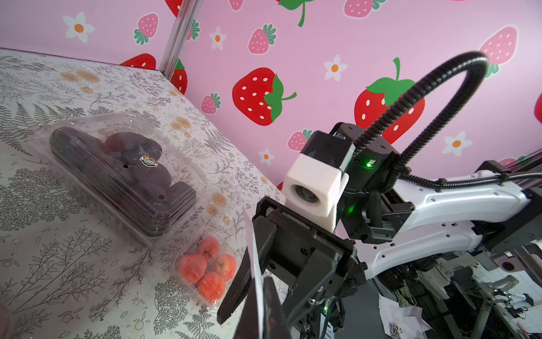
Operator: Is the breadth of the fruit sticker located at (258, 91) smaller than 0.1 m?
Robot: no
